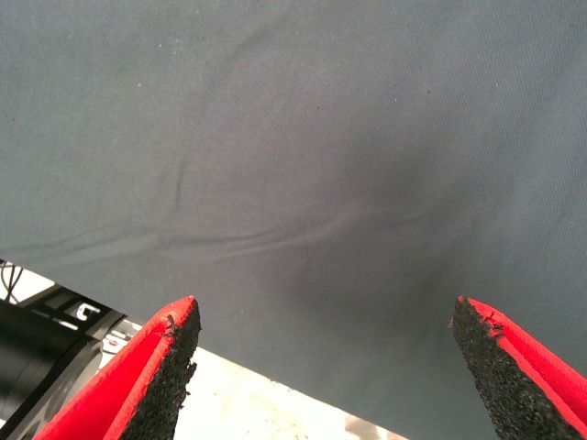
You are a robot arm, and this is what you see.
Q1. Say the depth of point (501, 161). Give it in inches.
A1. Around 6.4 in

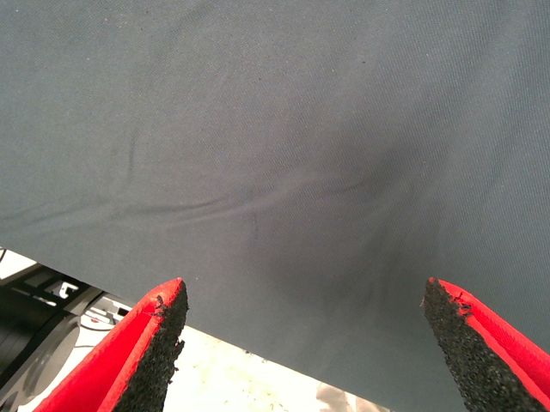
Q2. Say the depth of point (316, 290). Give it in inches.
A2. Around 7.8 in

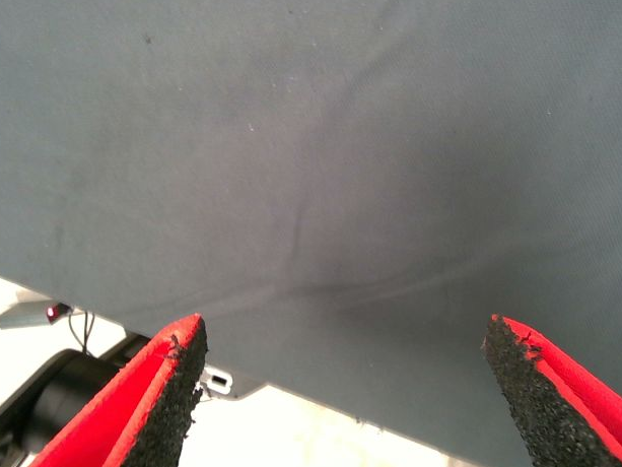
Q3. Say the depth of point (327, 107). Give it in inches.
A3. Around 6.3 in

